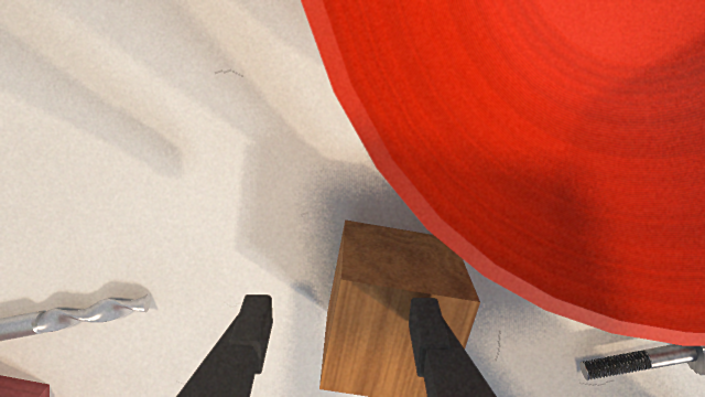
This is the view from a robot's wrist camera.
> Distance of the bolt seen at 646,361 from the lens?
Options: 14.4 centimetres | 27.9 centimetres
14.4 centimetres
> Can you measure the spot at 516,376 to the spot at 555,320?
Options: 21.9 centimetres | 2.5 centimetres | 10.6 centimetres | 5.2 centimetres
2.5 centimetres
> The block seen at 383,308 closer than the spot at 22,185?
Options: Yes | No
Yes
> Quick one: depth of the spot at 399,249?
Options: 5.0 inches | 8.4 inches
5.0 inches
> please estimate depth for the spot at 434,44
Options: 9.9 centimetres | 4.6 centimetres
9.9 centimetres
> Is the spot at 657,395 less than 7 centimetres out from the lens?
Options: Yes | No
No
